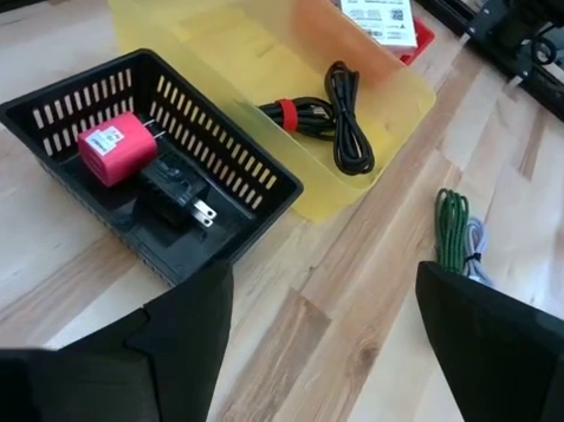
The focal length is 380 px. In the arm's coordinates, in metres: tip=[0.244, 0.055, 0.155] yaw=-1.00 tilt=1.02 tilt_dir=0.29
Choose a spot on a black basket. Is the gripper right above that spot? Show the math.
Black basket: pixel (134, 84)
Going straight down, the gripper lands at: (200, 384)
Gap right in the picture ≈ -0.087 m
Gap up in the picture ≈ 0.191 m
Picture right, in the arm's axes = (cos(yaw), sin(yaw)) = (cos(-1.00), sin(-1.00)) = (0.540, -0.841)
Picture up, in the arm's axes = (-sin(yaw), cos(yaw)) = (0.841, 0.540)
Move = gap right × picture right + gap up × picture up = -0.087 × (0.540, -0.841) + 0.191 × (0.841, 0.540) = (0.114, 0.176) m
Goal = tip + move = (0.244, 0.055) + (0.114, 0.176) = (0.358, 0.231) m
Length of the move = √(0.114² + 0.176²) = 0.210 m
Lined up (within 0.02 m)? 0.210 ≥ 0.02, so no
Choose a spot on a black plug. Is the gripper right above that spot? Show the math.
Black plug: pixel (174, 193)
Going straight down, the gripper lands at: (200, 384)
Gap right in the picture ≈ -0.041 m
Gap up in the picture ≈ 0.111 m
Picture right, in the arm's axes = (cos(yaw), sin(yaw)) = (cos(-1.00), sin(-1.00)) = (0.540, -0.841)
Picture up, in the arm's axes = (-sin(yaw), cos(yaw)) = (0.841, 0.540)
Move = gap right × picture right + gap up × picture up = -0.041 × (0.540, -0.841) + 0.111 × (0.841, 0.540) = (0.071, 0.094) m
Goal = tip + move = (0.244, 0.055) + (0.071, 0.094) = (0.315, 0.149) m
Length of the move = √(0.071² + 0.094²) = 0.118 m
Lined up (within 0.02 m)? 0.118 ≥ 0.02, so no
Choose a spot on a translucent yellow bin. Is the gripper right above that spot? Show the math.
Translucent yellow bin: pixel (252, 47)
Going straight down, the gripper lands at: (200, 384)
Gap right in the picture ≈ 0.003 m
Gap up in the picture ≈ 0.329 m
Picture right, in the arm's axes = (cos(yaw), sin(yaw)) = (cos(-1.00), sin(-1.00)) = (0.540, -0.841)
Picture up, in the arm's axes = (-sin(yaw), cos(yaw)) = (0.841, 0.540)
Move = gap right × picture right + gap up × picture up = 0.003 × (0.540, -0.841) + 0.329 × (0.841, 0.540) = (0.278, 0.175) m
Goal = tip + move = (0.244, 0.055) + (0.278, 0.175) = (0.522, 0.230) m
Length of the move = √(0.278² + 0.175²) = 0.328 m
Lined up (within 0.02 m)? 0.328 ≥ 0.02, so no
